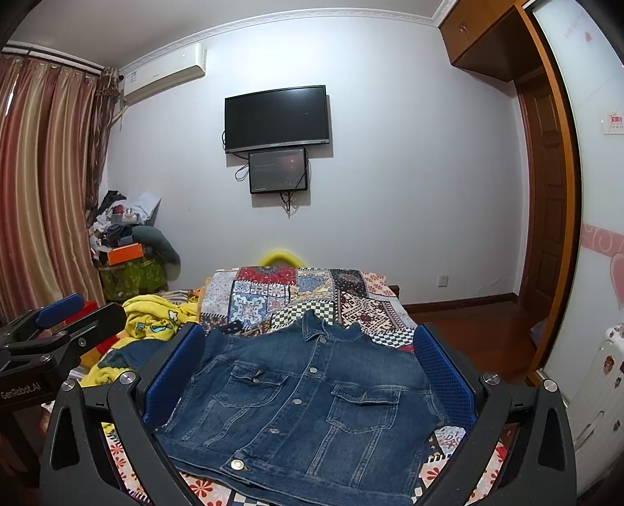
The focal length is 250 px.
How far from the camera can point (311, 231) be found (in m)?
1.706

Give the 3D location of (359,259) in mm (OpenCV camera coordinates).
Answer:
(337, 45, 1736)

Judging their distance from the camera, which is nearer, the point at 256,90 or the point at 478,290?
the point at 256,90

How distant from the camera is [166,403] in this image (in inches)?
2.52

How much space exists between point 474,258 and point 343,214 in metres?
1.142

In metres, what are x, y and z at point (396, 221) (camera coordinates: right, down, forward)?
(0.594, -0.223, 1.655)

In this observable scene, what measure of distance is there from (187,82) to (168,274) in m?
1.633

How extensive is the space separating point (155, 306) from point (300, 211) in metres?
1.183

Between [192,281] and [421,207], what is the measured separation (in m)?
1.864

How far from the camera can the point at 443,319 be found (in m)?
1.642

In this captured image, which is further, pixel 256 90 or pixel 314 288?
pixel 256 90

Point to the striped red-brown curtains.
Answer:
[39,184]

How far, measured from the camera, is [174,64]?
1294 mm

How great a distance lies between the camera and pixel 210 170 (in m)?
1.634

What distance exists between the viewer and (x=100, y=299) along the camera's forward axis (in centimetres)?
135.6

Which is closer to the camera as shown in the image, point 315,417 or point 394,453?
point 394,453

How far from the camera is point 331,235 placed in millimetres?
1705

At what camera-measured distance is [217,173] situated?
5.375 feet
